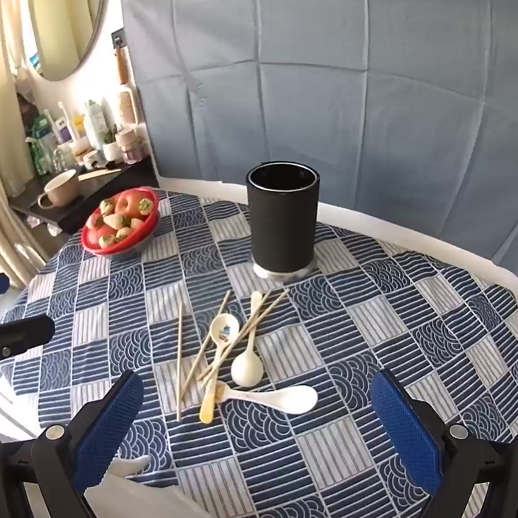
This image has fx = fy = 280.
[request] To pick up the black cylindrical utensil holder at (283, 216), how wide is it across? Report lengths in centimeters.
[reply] Around 10 cm across.
